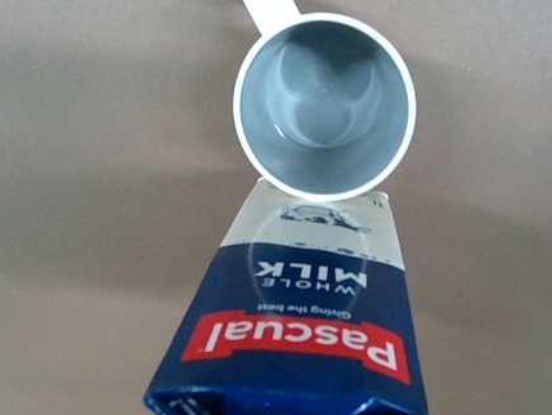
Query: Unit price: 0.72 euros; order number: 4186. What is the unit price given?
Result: The unit price is 0.72 euros.
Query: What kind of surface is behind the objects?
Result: A plain brownish surface
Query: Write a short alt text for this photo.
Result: A Pascual whole milk carton beside a round white container with a handle.
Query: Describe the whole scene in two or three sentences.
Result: A blue and cream carton of Pascual whole milk is seen with its lettering upside down. Next to it is a round white container with a grey-looking interior and a handle at the top. Both are against a plain brownish surface.
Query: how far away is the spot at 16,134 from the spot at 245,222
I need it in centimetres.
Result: It comes to 22.7 cm.
